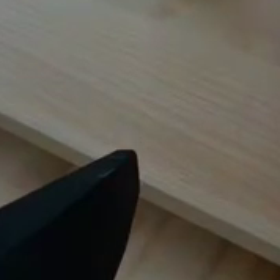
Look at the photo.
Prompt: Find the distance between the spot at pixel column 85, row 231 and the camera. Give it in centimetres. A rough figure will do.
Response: Roughly 9 centimetres.

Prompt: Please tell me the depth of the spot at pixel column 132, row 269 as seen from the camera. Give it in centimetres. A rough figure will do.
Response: About 24 centimetres.

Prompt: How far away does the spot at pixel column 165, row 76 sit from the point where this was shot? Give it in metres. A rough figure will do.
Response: About 0.25 metres from the camera.

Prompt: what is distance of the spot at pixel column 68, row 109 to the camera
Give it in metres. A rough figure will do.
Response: It's 0.24 metres away.

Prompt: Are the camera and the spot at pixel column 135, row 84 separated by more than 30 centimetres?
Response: no

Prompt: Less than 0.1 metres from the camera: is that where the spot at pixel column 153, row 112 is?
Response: no

